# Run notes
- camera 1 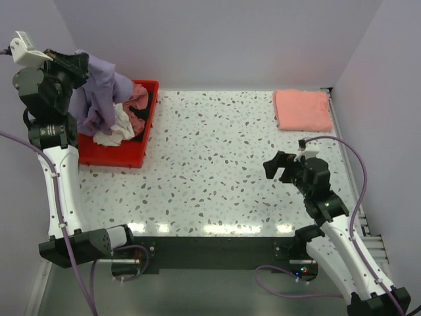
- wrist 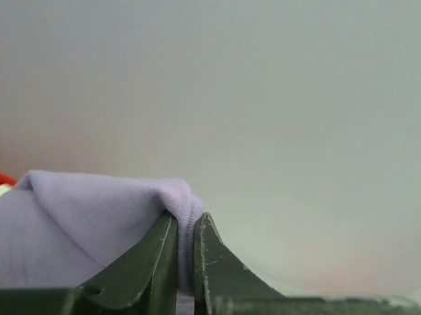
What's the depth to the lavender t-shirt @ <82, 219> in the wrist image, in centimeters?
Along the camera's viewing axis, the lavender t-shirt @ <82, 219> in the wrist image is 15.5 cm out.

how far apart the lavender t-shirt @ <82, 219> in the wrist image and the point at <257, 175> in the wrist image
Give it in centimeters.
The estimated distance from the point at <257, 175> in the wrist image to the lavender t-shirt @ <82, 219> in the wrist image is 52.3 cm.

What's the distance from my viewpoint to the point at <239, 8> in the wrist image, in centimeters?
The camera's distance to the point at <239, 8> in the wrist image comes out to 46.2 cm.

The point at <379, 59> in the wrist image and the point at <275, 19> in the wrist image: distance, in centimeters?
The distance separating the point at <379, 59> in the wrist image and the point at <275, 19> in the wrist image is roughly 17.1 cm.

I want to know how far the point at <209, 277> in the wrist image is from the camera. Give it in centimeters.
Seen from the camera, the point at <209, 277> in the wrist image lies at a depth of 7.9 cm.

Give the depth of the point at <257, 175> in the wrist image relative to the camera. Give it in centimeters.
The point at <257, 175> in the wrist image appears at a camera distance of 65.8 cm.

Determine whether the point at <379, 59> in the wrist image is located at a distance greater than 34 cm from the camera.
Yes.

